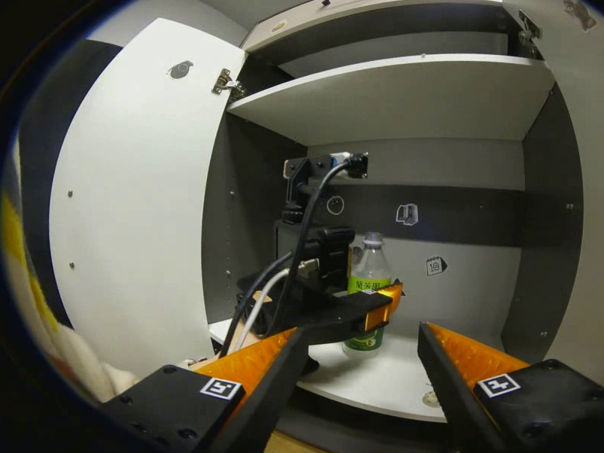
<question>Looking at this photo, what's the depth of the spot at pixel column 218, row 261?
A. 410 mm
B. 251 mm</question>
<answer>A</answer>
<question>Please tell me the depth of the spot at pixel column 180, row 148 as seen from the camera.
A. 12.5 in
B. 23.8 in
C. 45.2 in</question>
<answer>A</answer>
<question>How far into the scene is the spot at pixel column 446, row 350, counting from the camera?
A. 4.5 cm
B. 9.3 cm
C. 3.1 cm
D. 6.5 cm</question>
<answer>B</answer>
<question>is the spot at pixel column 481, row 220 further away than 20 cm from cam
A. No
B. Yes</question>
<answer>B</answer>
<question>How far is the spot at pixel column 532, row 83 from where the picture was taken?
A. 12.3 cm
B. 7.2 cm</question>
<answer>A</answer>
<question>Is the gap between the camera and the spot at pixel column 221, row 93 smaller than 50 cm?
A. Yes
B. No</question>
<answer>A</answer>
